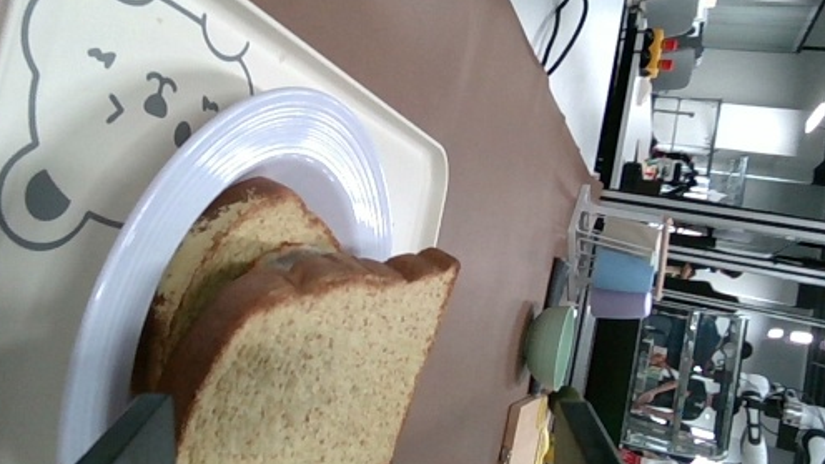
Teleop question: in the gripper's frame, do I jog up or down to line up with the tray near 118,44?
Up
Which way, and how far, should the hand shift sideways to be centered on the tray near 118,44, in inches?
Left: 3.5 in
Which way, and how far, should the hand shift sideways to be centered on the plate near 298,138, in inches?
Left: 1.5 in
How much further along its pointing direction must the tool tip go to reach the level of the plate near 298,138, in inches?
Around 4.9 in
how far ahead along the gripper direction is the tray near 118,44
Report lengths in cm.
Around 6.8 cm
